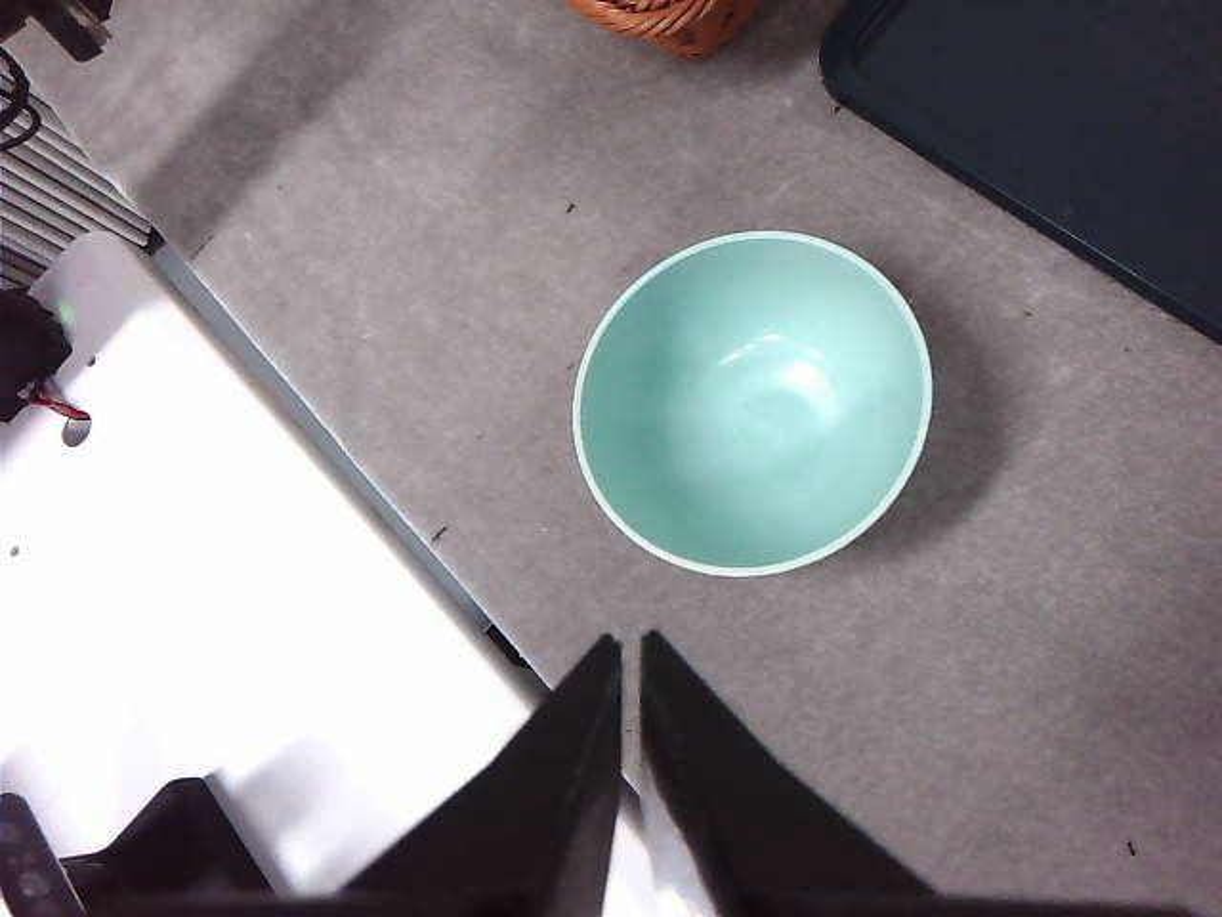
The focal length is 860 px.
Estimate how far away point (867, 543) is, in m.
0.316
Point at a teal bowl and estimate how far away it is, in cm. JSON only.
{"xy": [755, 404], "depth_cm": 34.0}
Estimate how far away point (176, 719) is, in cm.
39.0
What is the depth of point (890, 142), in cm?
35.1
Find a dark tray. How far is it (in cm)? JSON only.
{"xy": [1070, 136], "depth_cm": 32.4}
